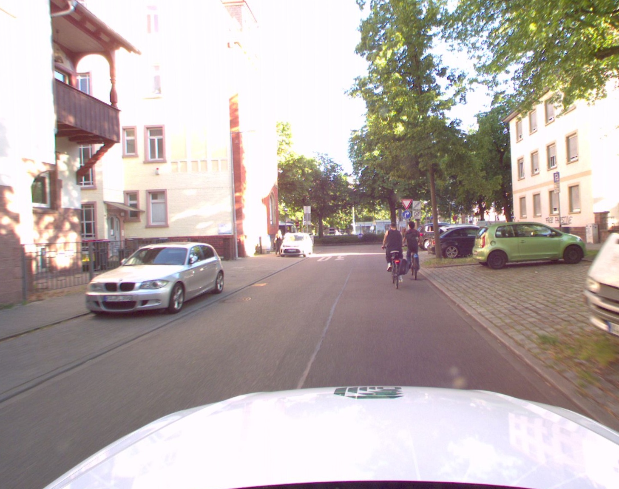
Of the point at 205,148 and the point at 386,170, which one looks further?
the point at 205,148

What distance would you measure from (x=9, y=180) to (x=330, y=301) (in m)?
7.41

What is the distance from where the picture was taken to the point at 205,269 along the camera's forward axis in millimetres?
10478

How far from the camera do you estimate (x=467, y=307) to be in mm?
7559

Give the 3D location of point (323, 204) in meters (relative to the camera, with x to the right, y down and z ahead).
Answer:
(1.82, -4.49, 46.64)

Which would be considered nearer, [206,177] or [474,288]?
[474,288]

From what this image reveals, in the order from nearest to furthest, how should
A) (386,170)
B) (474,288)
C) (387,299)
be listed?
(387,299) → (474,288) → (386,170)

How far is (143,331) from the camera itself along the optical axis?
759cm

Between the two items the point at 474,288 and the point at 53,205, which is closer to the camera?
the point at 474,288

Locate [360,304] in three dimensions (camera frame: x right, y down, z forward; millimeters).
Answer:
(1078, 1201, 8357)

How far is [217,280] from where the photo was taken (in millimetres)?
11343

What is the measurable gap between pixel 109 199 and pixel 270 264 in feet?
38.4

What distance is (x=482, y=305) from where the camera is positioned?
7.43m

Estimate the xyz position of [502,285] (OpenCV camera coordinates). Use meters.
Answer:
(4.54, 0.96, 9.18)

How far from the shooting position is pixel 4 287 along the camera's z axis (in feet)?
31.7

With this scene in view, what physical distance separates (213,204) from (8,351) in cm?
2016

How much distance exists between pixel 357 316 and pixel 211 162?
2118cm

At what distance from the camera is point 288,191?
1569 inches

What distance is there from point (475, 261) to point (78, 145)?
15986 mm

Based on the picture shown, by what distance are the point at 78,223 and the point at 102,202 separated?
869 centimetres

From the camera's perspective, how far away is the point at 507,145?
34.4m

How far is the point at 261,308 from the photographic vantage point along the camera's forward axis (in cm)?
872

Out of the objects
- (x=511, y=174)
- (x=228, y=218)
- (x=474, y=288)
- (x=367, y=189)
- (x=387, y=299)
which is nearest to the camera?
(x=387, y=299)
